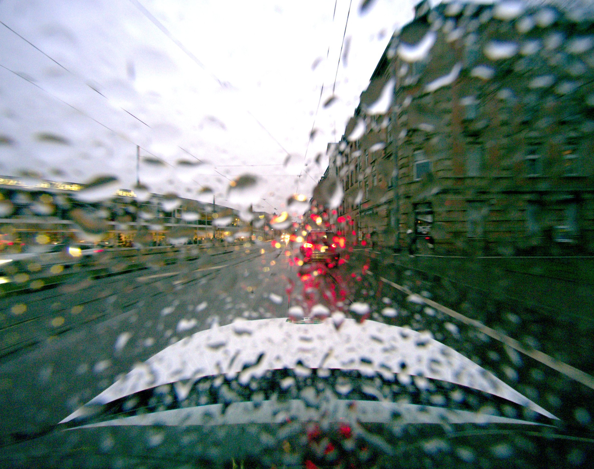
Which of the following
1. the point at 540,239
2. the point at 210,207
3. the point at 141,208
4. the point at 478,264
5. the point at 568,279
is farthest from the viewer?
the point at 210,207

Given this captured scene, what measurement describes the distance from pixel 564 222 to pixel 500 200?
4600 millimetres

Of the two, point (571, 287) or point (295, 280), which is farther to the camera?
point (295, 280)

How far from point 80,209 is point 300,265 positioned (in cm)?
2716

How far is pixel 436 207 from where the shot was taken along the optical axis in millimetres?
14326

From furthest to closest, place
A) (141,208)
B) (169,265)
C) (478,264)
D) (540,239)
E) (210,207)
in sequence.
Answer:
(210,207)
(141,208)
(540,239)
(169,265)
(478,264)

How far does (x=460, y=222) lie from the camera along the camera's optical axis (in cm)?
1410

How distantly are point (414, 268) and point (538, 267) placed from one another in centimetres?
438

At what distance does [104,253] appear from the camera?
591 inches

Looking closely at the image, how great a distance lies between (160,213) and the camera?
98.3 feet

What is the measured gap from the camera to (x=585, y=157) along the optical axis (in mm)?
14542

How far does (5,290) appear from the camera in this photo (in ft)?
19.9

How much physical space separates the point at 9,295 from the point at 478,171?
71.0ft

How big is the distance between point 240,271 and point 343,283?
4371 mm

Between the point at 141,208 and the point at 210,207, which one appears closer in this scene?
the point at 141,208

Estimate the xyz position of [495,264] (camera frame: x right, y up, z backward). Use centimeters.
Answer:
(841, -135, -961)

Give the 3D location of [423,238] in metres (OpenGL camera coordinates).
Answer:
(8.27, -0.34, -15.07)

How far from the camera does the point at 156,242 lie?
29.4m

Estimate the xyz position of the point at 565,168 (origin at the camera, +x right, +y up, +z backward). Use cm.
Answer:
(1724, 418, -1448)

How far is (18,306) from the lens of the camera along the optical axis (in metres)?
5.00

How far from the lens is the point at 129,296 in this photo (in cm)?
566

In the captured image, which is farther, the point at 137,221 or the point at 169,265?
the point at 137,221

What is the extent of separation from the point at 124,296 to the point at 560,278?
40.6 ft
